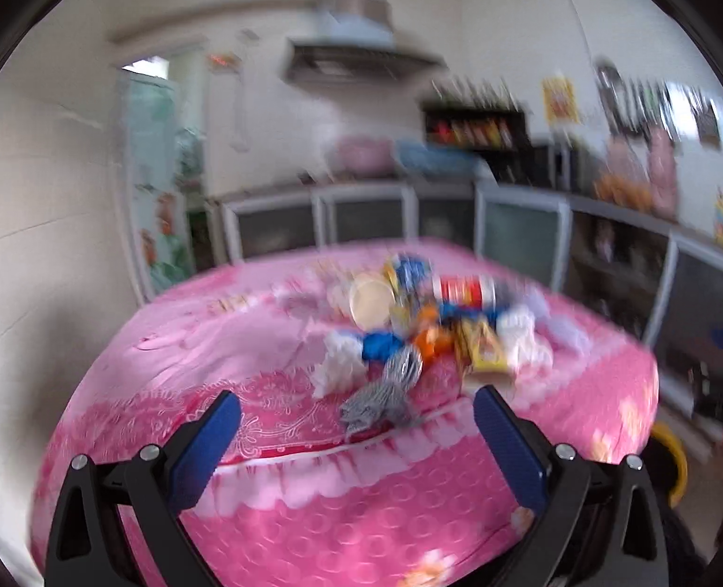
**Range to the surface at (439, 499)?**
14.3 centimeters

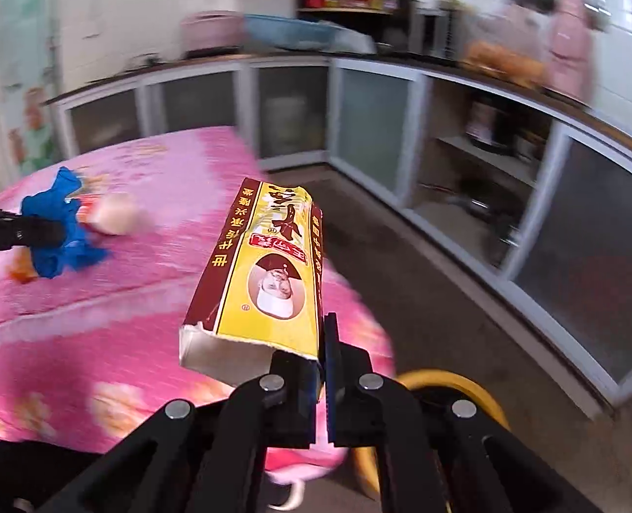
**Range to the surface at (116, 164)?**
56.9 centimeters

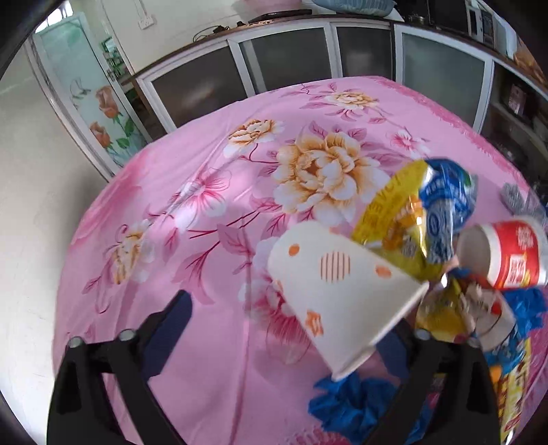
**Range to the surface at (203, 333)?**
15.0 centimeters

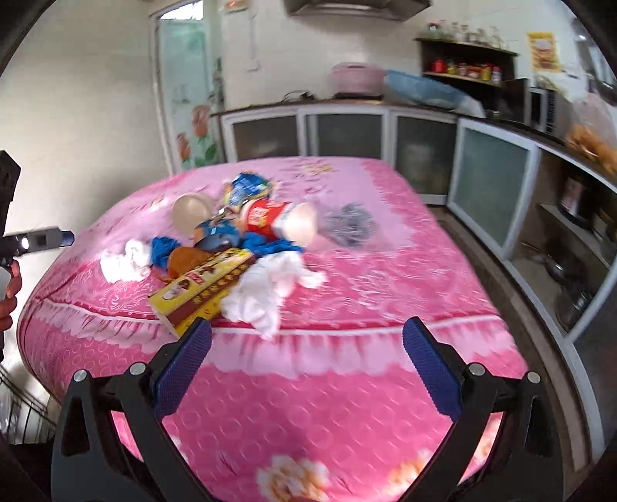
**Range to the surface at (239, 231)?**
29.2 centimeters

